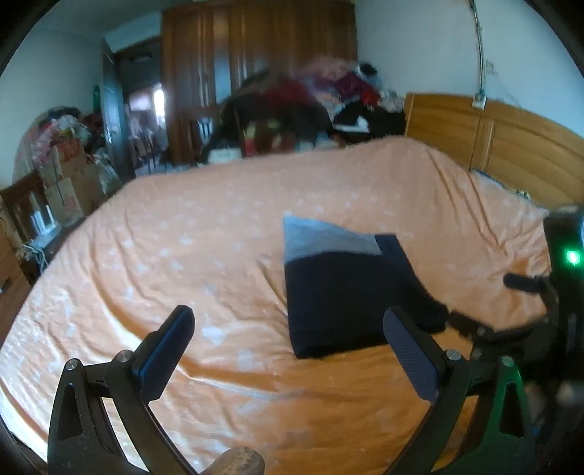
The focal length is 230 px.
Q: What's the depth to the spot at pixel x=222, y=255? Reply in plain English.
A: The spot at pixel x=222, y=255 is at a depth of 19.8 inches.
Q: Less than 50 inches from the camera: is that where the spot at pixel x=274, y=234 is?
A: Yes
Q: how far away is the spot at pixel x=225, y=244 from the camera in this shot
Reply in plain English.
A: In camera coordinates, the spot at pixel x=225, y=244 has a depth of 21.4 inches.
